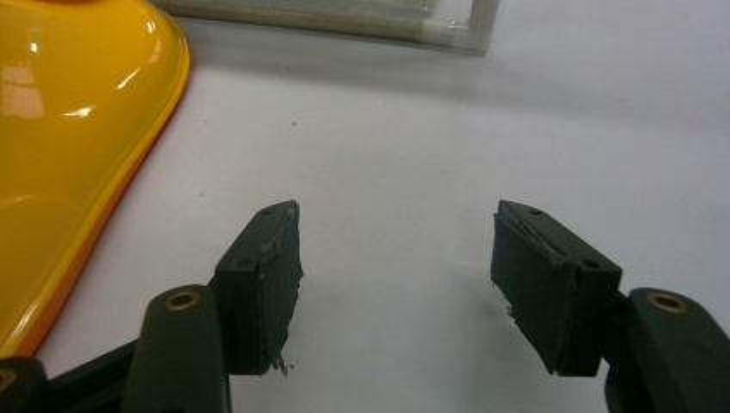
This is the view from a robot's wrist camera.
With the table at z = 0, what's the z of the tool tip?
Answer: 1.6 cm
